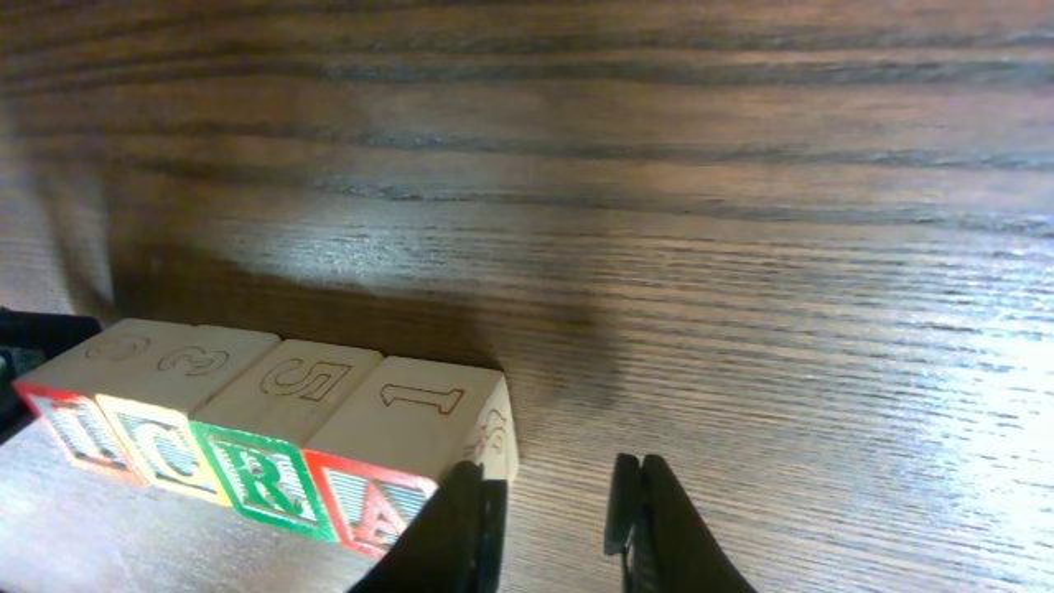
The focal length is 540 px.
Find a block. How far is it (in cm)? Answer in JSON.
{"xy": [254, 427], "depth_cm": 10.3}
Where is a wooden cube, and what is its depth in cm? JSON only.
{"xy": [155, 396], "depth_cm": 11.3}
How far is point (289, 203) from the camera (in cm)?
11.2
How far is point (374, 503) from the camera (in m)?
0.10
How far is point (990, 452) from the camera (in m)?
0.09
